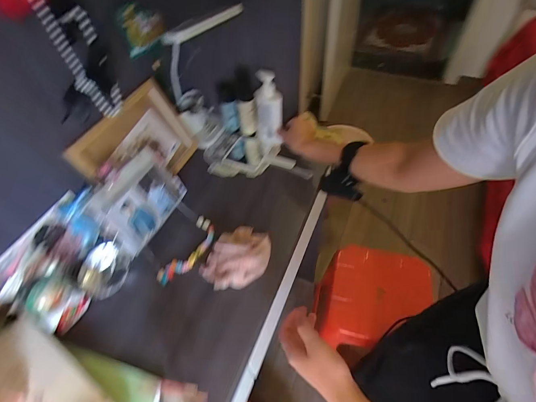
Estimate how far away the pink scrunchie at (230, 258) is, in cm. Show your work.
Edges: (200, 265), (267, 265)
Actual span ≈ 11.4 cm
Apparent span = 267 - 200 = 67 px
Focal length ≈ 310 px
Depth = focal length · actual span / apparent span = 310 · 11.4 / 67 = 52.7 cm
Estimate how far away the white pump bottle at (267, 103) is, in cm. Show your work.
Edges: (268, 69), (268, 146)
Actual span ≈ 16.4 cm
Apparent span = 146 - 69 = 77 px
Depth = focal length · actual span / apparent span = 310 · 16.4 / 77 = 66.0 cm
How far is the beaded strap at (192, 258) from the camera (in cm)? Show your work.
Edges: (210, 220), (162, 285)
Actual span ≈ 14.4 cm
Apparent span = √((210 - 162)² + (285 - 220)²) = 81 px
Depth = focal length · actual span / apparent span = 310 · 14.4 / 81 = 55.1 cm
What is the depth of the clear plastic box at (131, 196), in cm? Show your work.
Edges: (108, 235), (171, 173)
Actual span ≈ 15.4 cm
Apparent span = √((171 - 108)² + (235 - 173)²) = 88 px
Depth = focal length · actual span / apparent span = 310 · 15.4 / 88 = 54.2 cm
